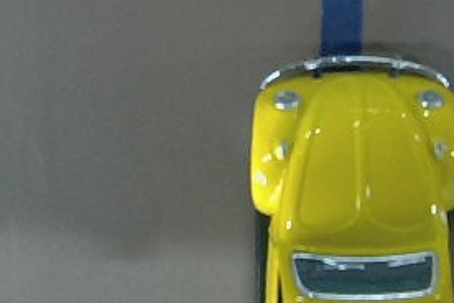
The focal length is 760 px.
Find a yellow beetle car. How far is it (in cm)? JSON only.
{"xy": [359, 140], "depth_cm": 16.1}
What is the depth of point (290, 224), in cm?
16.0
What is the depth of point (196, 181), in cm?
18.8
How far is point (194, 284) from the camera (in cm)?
19.1
